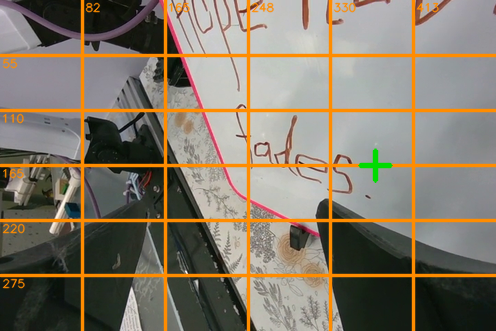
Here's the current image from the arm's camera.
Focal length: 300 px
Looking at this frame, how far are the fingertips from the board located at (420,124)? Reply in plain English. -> Measured at the fingertips, my distance to the board located at (420,124) is 12.3 cm.
